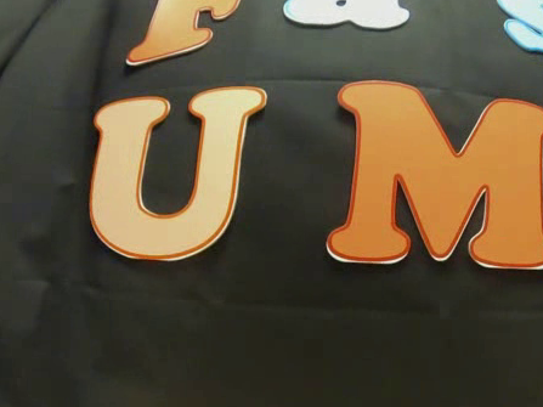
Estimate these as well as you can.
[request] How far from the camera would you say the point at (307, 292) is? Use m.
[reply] About 0.538 m
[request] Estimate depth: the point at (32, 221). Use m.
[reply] About 0.634 m
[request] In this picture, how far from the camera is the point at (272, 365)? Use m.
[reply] About 0.529 m
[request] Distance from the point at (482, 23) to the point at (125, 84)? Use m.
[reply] About 0.709 m
